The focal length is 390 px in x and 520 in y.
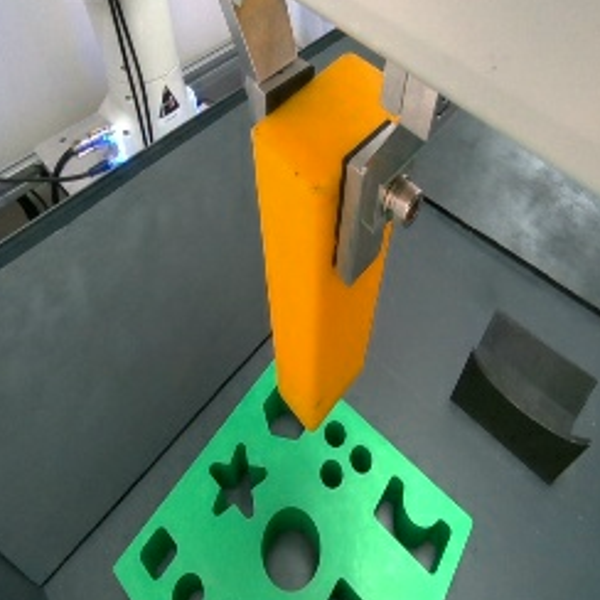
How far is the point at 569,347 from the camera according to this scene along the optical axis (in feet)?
1.66

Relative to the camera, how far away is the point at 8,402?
0.35 metres

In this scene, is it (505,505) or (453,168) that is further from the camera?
(453,168)

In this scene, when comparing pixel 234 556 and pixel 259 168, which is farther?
pixel 234 556

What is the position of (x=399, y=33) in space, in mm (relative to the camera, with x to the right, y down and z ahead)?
(19, -38, 72)

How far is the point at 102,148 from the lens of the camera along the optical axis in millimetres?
614

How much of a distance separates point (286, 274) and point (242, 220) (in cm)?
34.5

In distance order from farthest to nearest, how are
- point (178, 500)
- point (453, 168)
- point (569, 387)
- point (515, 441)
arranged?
point (453, 168) > point (569, 387) > point (515, 441) > point (178, 500)

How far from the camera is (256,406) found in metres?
0.41

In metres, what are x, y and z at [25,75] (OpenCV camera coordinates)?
(-0.508, -0.313, 0.697)

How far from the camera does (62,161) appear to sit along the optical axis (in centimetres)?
60.9

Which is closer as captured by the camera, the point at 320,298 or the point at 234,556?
the point at 320,298

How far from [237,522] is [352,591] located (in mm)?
110

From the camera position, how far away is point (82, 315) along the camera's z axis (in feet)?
1.25

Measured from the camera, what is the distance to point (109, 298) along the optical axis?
0.40 meters

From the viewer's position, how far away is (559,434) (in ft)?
1.25

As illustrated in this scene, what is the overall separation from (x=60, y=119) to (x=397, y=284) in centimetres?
71.1

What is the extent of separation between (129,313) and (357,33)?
386 millimetres

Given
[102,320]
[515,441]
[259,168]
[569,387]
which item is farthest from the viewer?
[569,387]

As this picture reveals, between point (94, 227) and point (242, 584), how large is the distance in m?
0.29

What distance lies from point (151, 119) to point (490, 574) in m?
0.62

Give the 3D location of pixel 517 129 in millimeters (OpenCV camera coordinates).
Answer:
(37, -22, 65)

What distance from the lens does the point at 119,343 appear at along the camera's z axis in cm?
40.3
